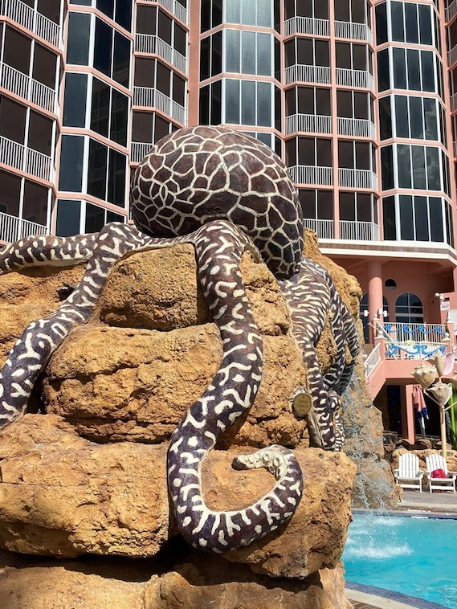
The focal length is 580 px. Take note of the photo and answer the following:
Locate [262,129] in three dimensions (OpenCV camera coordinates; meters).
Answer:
(1.67, -8.62, 28.57)

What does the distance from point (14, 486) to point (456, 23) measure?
117 feet

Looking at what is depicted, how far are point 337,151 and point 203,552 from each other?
27.8m

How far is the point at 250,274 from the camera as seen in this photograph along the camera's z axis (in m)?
4.08

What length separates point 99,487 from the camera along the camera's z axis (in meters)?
3.33

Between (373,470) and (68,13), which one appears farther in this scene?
(68,13)

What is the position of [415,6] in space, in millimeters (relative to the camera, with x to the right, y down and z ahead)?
(9857, -15659, 30471)

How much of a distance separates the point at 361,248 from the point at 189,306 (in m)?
25.3

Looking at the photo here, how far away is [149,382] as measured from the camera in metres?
3.63

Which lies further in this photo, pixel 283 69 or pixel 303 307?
pixel 283 69

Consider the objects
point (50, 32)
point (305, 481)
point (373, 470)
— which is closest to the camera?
point (305, 481)

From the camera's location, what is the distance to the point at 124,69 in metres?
26.7

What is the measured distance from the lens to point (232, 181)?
14.5 feet

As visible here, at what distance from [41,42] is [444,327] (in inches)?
815

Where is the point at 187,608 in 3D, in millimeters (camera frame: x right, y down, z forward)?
(-228, 1689, 3162)

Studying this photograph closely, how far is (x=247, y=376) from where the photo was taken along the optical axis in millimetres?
3524

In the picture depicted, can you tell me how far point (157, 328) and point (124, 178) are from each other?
23.2 m

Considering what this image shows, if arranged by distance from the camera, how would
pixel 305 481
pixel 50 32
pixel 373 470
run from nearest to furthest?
pixel 305 481 → pixel 373 470 → pixel 50 32

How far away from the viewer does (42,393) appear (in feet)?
12.9

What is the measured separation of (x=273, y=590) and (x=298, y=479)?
71 cm

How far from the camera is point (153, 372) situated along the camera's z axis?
3655mm

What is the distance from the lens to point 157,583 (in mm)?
3294

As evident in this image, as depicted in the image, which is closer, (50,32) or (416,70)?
(50,32)
